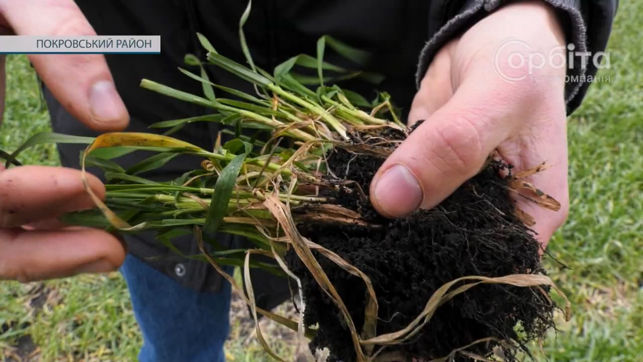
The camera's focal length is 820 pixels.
Question: What is the distance between the green leaf at [224, 192] and the dark soil clump at [427, 268], measured point to point in mm? Roughly is fine. Answer in a sentence.
Answer: The straight-line distance between the green leaf at [224, 192] and the dark soil clump at [427, 268] is 82 mm.

Question: Estimate how far the bundle of seedlings at [332, 220] lies from pixel [2, 247] in the physical scene. (Unit: mm) Roughly is fine. Reply in plain English.
Answer: Straight-line distance, pixel [2, 247] to the bundle of seedlings at [332, 220]: 135 mm.

Question: Estimate the camera's range to the dark soil clump at [427, 268]. (Unit: mm) Roughly is fine. Answer in a sentence.
Answer: Relative to the camera, the dark soil clump at [427, 268] sits at a depth of 306 mm.

Question: what is distance of the green leaf at [224, 192] to the camera
(Unit: mm) Roughly is fine. Answer in a sentence.
Answer: From where the picture was taken, the green leaf at [224, 192] is about 315 mm away.

